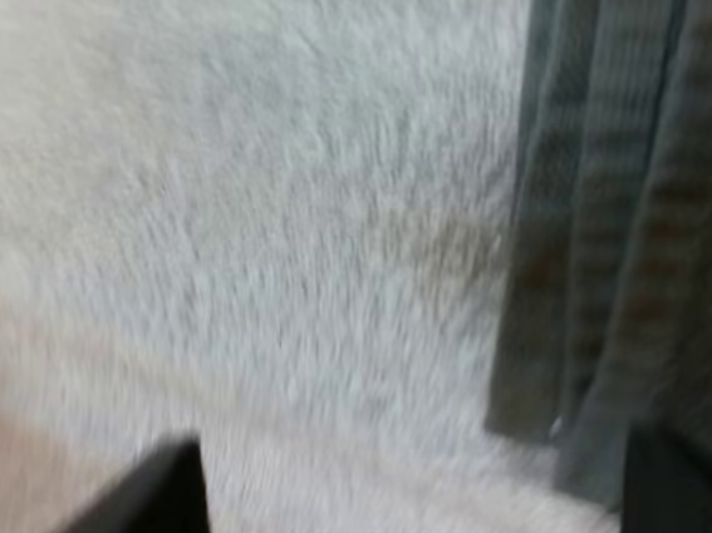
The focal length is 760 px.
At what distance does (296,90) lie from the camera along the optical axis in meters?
0.184

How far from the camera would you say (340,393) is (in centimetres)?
19.2

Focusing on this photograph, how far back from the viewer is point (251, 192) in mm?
196

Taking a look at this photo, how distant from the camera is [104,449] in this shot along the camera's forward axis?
0.239m

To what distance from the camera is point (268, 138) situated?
0.623 ft

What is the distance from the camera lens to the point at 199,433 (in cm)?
21.8

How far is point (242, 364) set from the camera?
20.7 centimetres

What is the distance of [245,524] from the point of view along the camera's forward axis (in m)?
0.214

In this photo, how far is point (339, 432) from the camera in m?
0.195
